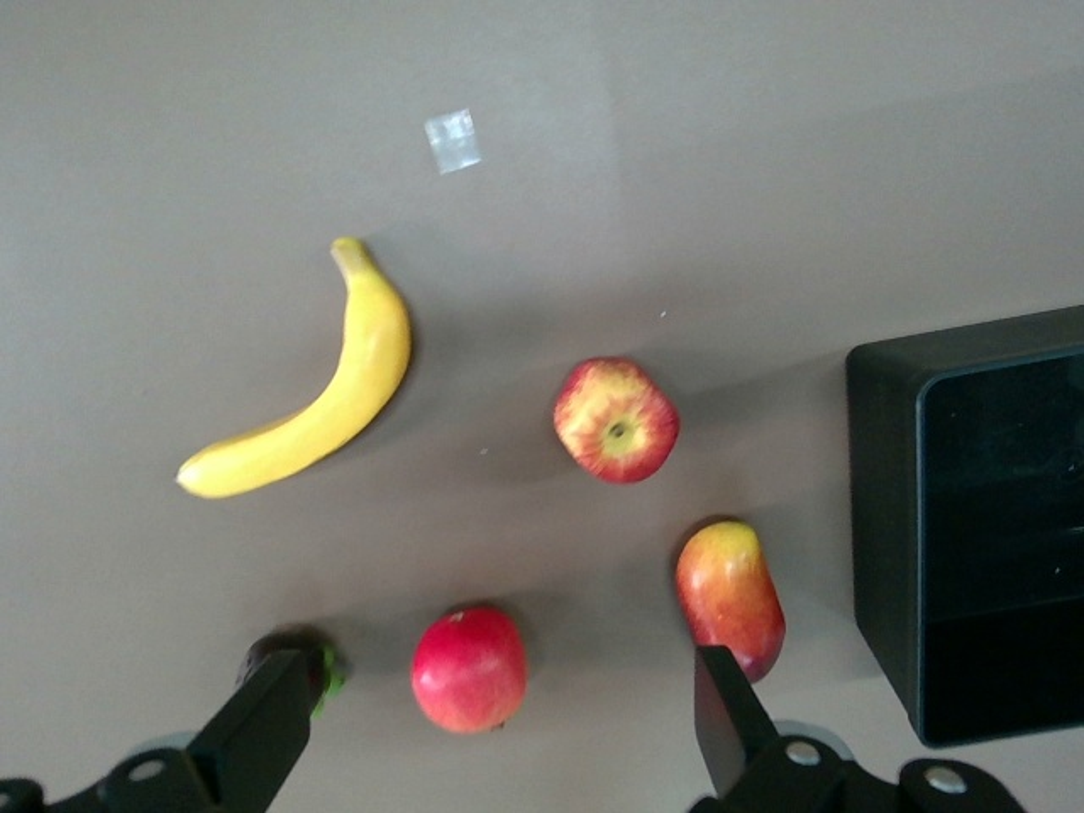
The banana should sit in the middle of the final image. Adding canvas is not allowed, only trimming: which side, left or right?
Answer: right
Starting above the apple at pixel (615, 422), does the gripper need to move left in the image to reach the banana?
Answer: yes
